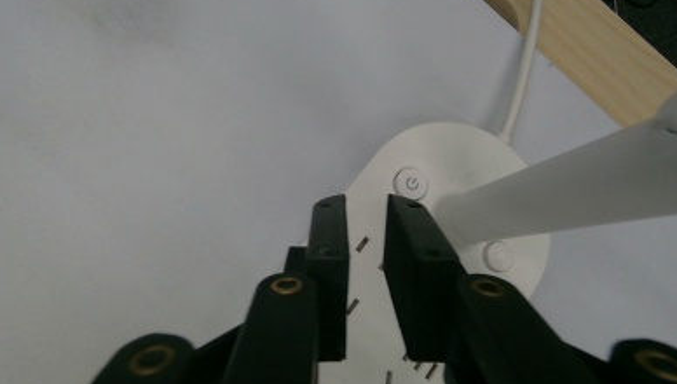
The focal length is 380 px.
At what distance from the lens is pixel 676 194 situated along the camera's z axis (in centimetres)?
8.7

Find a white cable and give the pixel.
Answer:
(524, 67)

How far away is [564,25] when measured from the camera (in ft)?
0.854

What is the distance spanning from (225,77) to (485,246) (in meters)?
0.161

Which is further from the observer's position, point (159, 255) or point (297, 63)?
point (297, 63)

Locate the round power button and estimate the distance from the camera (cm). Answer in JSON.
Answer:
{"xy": [410, 180], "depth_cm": 18.4}

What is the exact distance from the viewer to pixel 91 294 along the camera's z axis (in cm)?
17.1

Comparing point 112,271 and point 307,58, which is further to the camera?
point 307,58

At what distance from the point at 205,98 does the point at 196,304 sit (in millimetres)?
106

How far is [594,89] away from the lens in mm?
253

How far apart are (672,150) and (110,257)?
20.6 centimetres

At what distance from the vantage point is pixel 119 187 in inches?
7.20

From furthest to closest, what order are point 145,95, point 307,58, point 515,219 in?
point 307,58 > point 145,95 > point 515,219

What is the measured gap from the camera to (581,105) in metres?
0.240

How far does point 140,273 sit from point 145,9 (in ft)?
0.465

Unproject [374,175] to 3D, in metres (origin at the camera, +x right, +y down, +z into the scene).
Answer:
(0.017, -0.008, 0.182)

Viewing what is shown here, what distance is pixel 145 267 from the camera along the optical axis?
177 mm

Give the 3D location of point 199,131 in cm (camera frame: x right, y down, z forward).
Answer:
(-7.2, -3.1, 19.6)

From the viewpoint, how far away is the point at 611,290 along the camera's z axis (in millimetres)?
217
